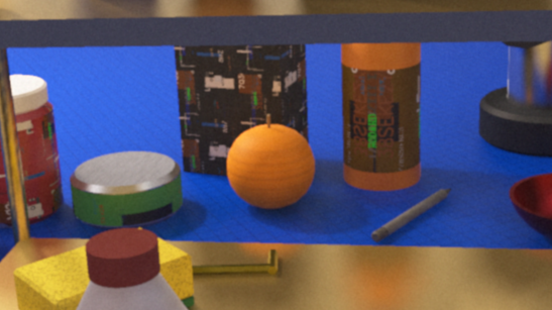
1. The hex key near (239, 269) from the bottle near (381, 114), distance?
8.0 inches
2. Along the viewing direction, how far away is the bottle near (381, 114)?
29.9 inches
3. Tell me the distance between the camera and the hex key near (239, 269).
24.4 inches
